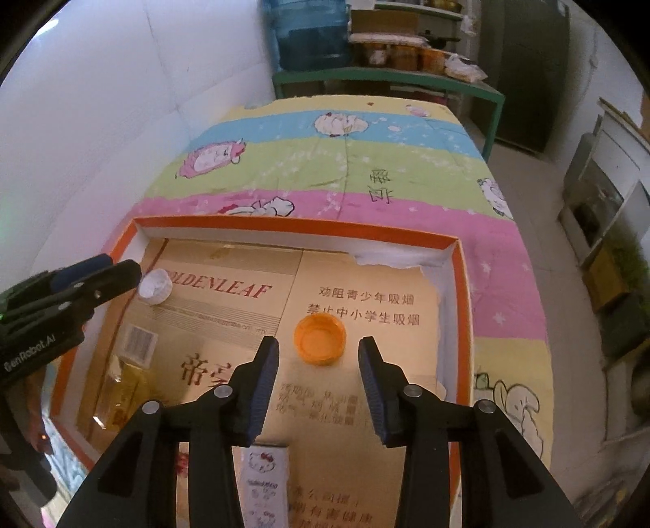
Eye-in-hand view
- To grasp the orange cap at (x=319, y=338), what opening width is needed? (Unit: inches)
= 1.2
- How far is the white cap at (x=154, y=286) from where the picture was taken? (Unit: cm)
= 17.6
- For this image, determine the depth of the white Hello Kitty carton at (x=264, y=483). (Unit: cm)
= 9.8
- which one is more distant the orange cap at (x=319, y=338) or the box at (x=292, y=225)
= box
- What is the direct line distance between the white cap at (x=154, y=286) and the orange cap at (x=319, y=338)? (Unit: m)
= 0.144
